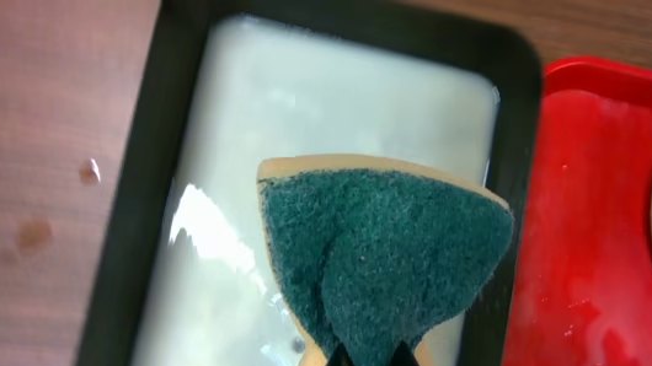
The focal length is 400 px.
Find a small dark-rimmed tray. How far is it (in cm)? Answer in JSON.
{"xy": [470, 44], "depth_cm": 21.4}
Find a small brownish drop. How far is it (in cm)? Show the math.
Position in the image: (36, 235)
Endpoints: (17, 235), (52, 235)
Apparent span = 52 - 17 = 35 px
Physical span: about 1.7 cm
Distance from the camera = focal length * physical span / apparent span = 400 * 1.7 / 35 = 19.4 cm
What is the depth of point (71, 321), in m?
0.207
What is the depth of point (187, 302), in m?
0.211
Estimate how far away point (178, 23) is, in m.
0.196
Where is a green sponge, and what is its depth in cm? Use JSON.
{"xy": [389, 238], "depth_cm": 8.1}
